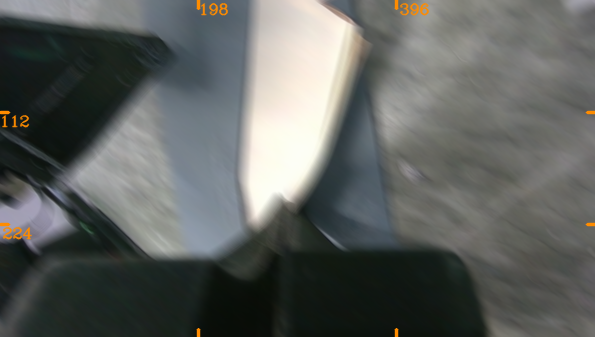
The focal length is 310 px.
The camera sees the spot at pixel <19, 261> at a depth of 33 cm.
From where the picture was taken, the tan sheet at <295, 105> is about 13 cm away.
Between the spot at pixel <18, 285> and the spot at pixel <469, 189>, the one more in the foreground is the spot at pixel <469, 189>.
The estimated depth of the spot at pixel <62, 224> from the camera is 45 cm.
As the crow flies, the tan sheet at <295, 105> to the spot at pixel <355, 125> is 3 cm.
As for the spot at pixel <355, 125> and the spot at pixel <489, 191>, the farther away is the spot at pixel <355, 125>.
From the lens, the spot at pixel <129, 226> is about 35 cm away.
